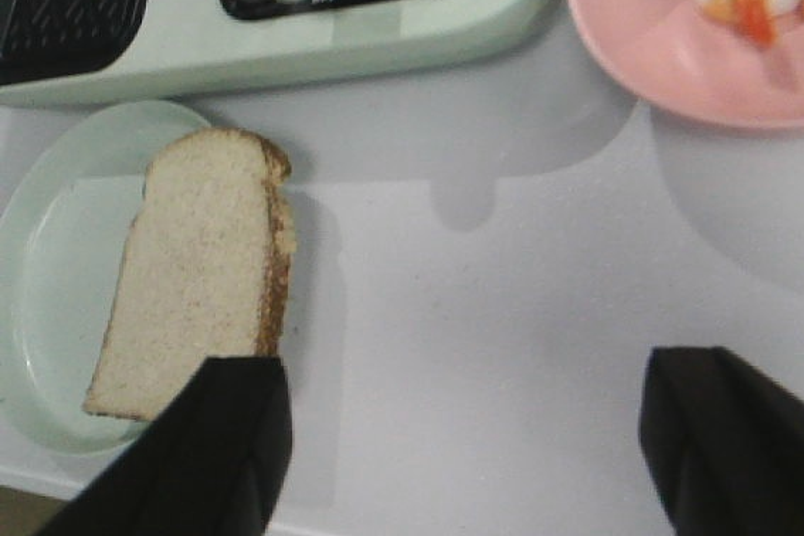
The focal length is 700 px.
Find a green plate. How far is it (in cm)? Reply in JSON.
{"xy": [71, 211], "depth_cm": 40.0}
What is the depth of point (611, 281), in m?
0.269
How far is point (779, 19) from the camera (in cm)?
25.1
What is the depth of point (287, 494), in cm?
30.2
